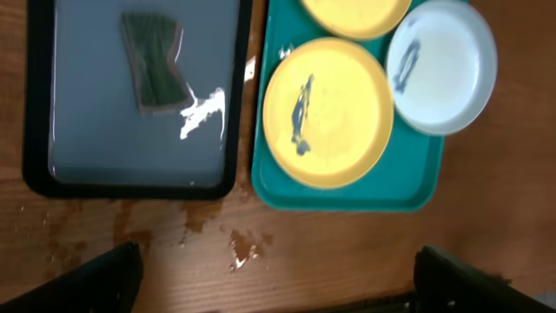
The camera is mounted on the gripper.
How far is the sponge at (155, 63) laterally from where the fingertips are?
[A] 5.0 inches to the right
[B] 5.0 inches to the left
B
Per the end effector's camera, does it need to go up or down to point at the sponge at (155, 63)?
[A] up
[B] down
A
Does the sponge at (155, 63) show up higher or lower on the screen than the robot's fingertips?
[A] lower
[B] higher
B
